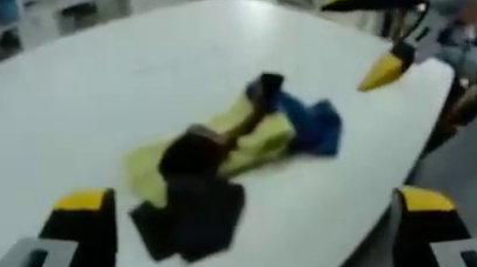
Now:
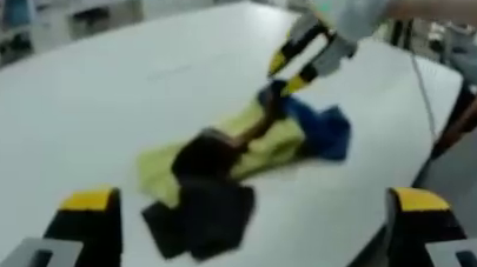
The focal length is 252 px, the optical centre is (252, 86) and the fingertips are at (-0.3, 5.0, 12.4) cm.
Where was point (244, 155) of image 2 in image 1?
[232, 153]
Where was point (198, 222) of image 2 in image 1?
[187, 222]
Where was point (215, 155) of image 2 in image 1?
[202, 153]
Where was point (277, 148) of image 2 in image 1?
[266, 145]
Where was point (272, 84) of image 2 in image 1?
[262, 78]
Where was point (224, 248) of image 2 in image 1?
[214, 249]
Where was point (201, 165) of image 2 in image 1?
[189, 163]
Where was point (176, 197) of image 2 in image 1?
[163, 196]
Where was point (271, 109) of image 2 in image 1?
[260, 105]
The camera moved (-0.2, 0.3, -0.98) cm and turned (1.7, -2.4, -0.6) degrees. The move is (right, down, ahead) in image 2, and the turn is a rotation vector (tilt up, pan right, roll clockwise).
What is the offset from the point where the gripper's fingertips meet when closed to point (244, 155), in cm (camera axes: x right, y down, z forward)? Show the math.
Same point in image 1: (232, 153)
Lens distortion: small
Without the rotation = (232, 153) rotated by (-1.7, 2.4, 0.6) degrees = (242, 161)
Shift in y = 161 − 155 = 6 px, too small to triangulate
Depth ≈ 34.4 cm
Right of the camera ≈ -1.1 cm
Down from the camera ≈ 9.8 cm
Offset = (right, down, depth) − fingertips = (-1.1, 9.8, 34.4) − (-0.3, 5.0, 12.4) = (-0.8, 4.8, 22.0) cm
Between the fingers? no
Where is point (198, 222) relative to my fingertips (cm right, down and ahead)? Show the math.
Same point in image 1: (187, 222)
Lens distortion: too large to triangulate
Depth ≈ 25.2 cm
Right of the camera ≈ -6.1 cm
Down from the camera ≈ 15.6 cm
Offset = (right, down, depth) − fingertips = (-6.1, 15.6, 25.2) − (-0.3, 5.0, 12.4) = (-5.8, 10.6, 12.8) cm
Between the fingers? no
